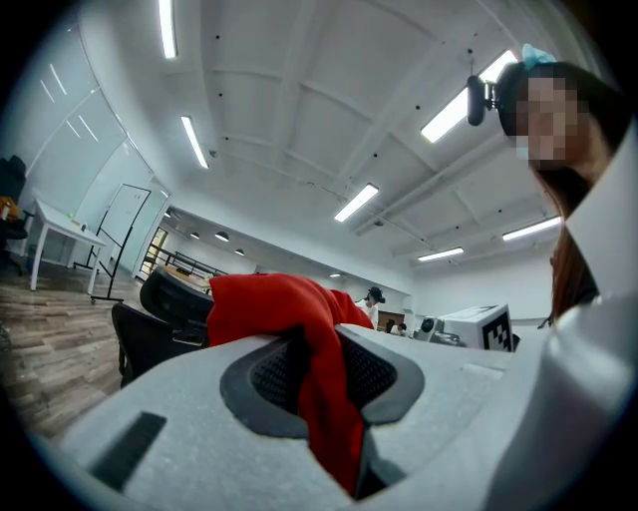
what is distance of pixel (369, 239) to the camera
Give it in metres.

The camera sees pixel (369, 239) at a depth of 4.92 m.

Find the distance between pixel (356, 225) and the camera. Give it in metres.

Pixel (356, 225) appears at a camera distance of 4.54 m.

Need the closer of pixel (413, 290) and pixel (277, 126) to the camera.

From the camera's viewpoint, the closer of pixel (413, 290) and pixel (277, 126) is pixel (277, 126).

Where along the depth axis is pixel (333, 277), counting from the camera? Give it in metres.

Measured from the camera, pixel (333, 277) is 6.38 m away.

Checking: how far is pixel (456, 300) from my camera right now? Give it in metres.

The estimated depth of pixel (456, 300) from the camera is 3.58 m.

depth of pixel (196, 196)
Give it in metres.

Along the camera's viewing axis, pixel (196, 196) is 3.46 m out.

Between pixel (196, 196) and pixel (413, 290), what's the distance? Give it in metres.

From pixel (196, 196) to pixel (413, 290) it is 7.88 m.

